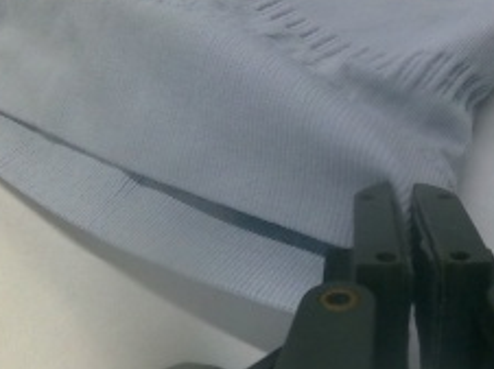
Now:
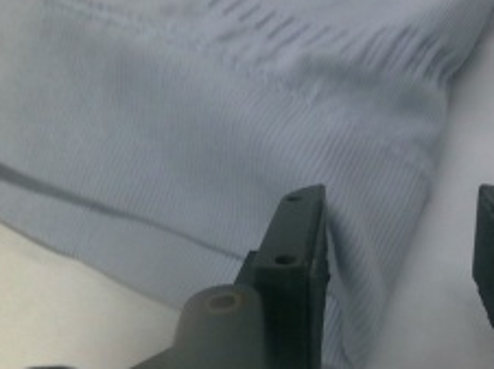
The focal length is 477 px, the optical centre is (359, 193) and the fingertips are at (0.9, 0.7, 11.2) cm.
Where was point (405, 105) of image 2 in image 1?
[433, 123]
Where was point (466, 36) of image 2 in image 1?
out of view
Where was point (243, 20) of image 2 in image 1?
[289, 27]
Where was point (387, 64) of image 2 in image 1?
[421, 83]
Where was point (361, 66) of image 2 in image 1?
[396, 82]
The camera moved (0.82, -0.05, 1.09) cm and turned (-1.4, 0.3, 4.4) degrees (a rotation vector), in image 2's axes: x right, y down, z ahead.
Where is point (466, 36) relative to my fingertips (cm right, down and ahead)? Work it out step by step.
Same point in image 1: out of view, so can't triangulate
Estimated depth ≈ 15.2 cm
Right of the camera = (x − centre x) × depth / focal length = (466 − 359) × 15.2 / 477 = 3.4 cm
Down from the camera = (y − centre y) × depth / focal length = (36 − 193) × 15.2 / 477 = -5.0 cm
From the fingertips = (right, down, depth) − fingertips = (3.4, -5.0, 15.2) − (0.9, 0.7, 11.2) = (2.5, -5.7, 4.0) cm
Would closing now pinch that exact spot? no
